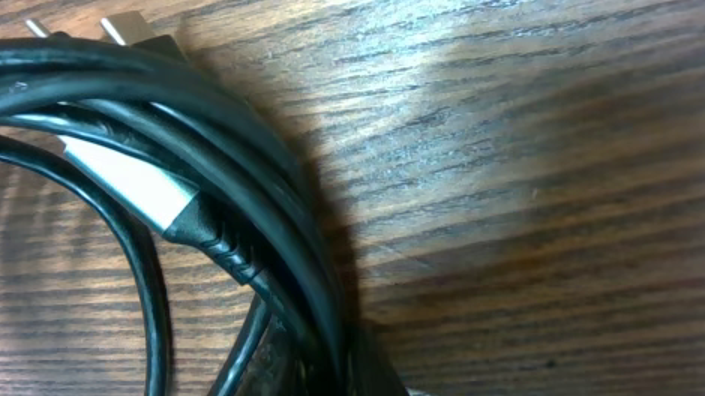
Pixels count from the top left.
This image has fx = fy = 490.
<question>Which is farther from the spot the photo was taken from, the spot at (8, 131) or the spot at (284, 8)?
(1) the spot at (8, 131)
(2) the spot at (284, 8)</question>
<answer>1</answer>
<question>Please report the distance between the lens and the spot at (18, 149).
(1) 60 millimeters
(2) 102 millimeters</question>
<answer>2</answer>
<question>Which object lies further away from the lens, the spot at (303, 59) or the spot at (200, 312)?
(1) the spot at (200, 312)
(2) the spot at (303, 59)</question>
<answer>1</answer>
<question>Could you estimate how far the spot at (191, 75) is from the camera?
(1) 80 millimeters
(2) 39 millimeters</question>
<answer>1</answer>
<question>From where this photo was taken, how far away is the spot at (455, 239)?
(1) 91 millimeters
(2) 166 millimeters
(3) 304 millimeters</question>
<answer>1</answer>
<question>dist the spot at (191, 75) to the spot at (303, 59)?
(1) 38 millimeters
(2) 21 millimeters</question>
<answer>2</answer>
